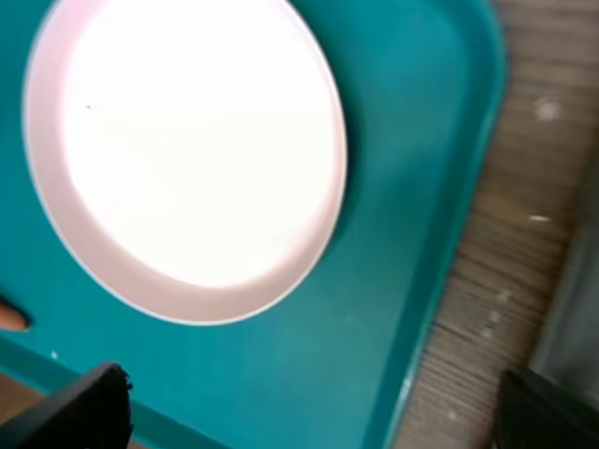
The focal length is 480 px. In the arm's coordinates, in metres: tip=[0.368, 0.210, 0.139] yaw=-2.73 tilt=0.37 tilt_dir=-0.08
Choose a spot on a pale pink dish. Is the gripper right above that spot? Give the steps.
Pale pink dish: at (185, 121)
Going straight down, the gripper lands at: (410, 214)
Error right in the picture ≈ -0.120 m
Error up in the picture ≈ 0.040 m
Picture right, in the arm's axes = (cos(yaw), sin(yaw)) = (cos(-2.73), sin(-2.73)) = (-0.916, -0.400)
Picture up, in the arm's axes = (-sin(yaw), cos(yaw)) = (0.400, -0.916)
Move = error right × picture right + error up × picture up = -0.120 × (-0.916, -0.400) + 0.040 × (0.400, -0.916) = (0.126, 0.011) m
Goal = tip + move = (0.368, 0.210) + (0.126, 0.011) = (0.494, 0.221) m
Length of the move = √(0.126² + 0.011²) = 0.126 m
Lined up (within 0.02 m)? 0.126 ≥ 0.02, so no
